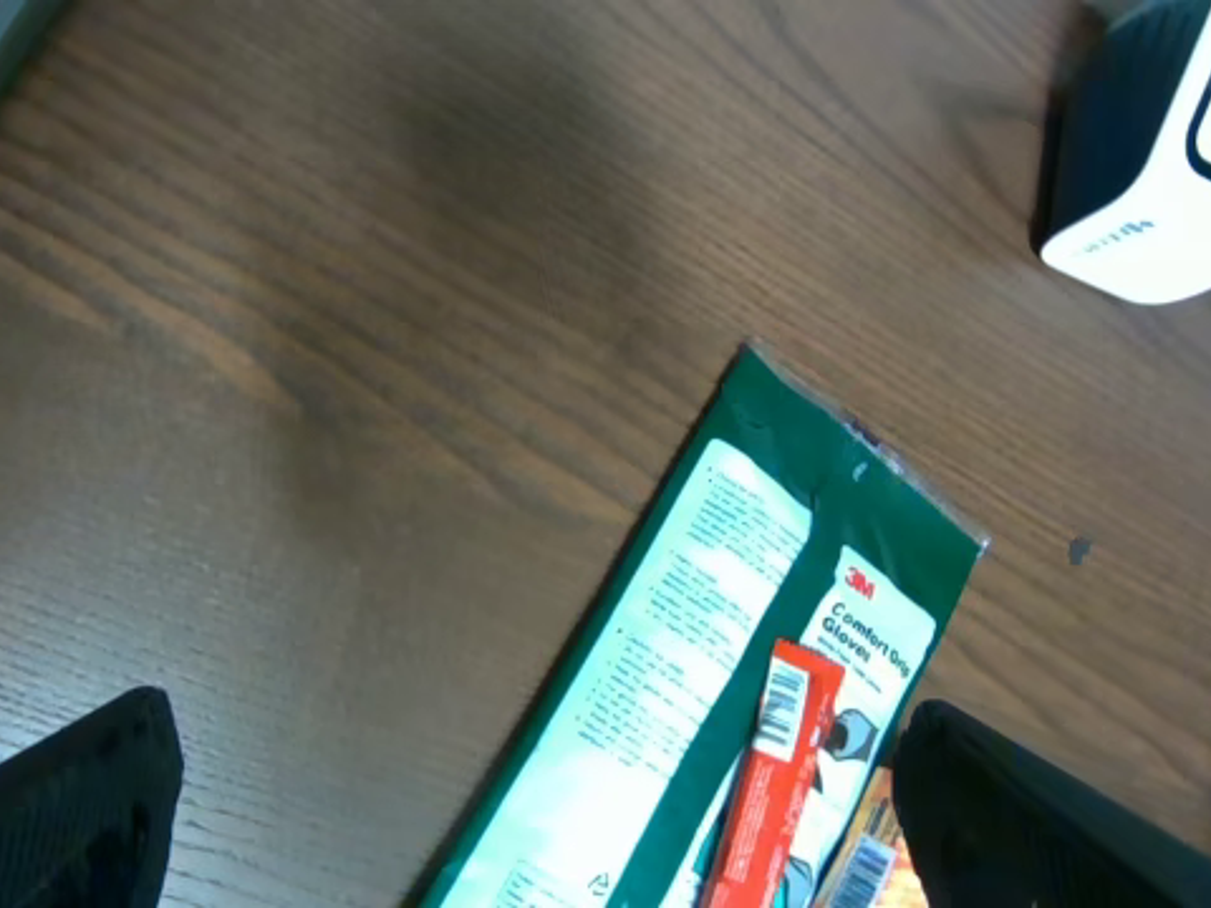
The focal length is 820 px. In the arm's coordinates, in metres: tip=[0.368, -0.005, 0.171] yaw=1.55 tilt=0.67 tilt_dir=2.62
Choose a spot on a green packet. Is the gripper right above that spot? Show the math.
Green packet: pixel (793, 543)
Going straight down, the gripper lands at: (336, 623)
Error right in the image ≈ 0.165 m
Error up in the image ≈ 0.028 m
Image right, in the arm's axes = (cos(yaw), sin(yaw)) = (cos(1.55), sin(1.55)) = (0.021, 1.000)
Image up, in the arm's axes = (-sin(yaw), cos(yaw)) = (-1.000, 0.021)
Move = error right × image right + error up × image up = 0.165 × (0.021, 1.000) + 0.028 × (-1.000, 0.021) = (-0.025, 0.166) m
Goal = tip + move = (0.368, -0.005) + (-0.025, 0.166) = (0.343, 0.161) m
Distance to move = √((-0.025)² + 0.166²) = 0.168 m
Lined up (within 0.02 m)? 0.168 ≥ 0.02, so no
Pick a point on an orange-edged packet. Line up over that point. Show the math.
Orange-edged packet: pixel (803, 672)
Going straight down, the gripper lands at: (336, 623)
Error right in the image ≈ 0.166 m
Error up in the image ≈ -0.020 m
Image right, in the arm's axes = (cos(yaw), sin(yaw)) = (cos(1.55), sin(1.55)) = (0.021, 1.000)
Image up, in the arm's axes = (-sin(yaw), cos(yaw)) = (-1.000, 0.021)
Move = error right × image right + error up × image up = 0.166 × (0.021, 1.000) + (-0.020) × (-1.000, 0.021) = (0.023, 0.166) m
Goal = tip + move = (0.368, -0.005) + (0.023, 0.166) = (0.391, 0.161) m
Distance to move = √(0.023² + 0.166²) = 0.168 m
Lined up before the move (within 0.02 m)? 0.168 ≥ 0.02, so no
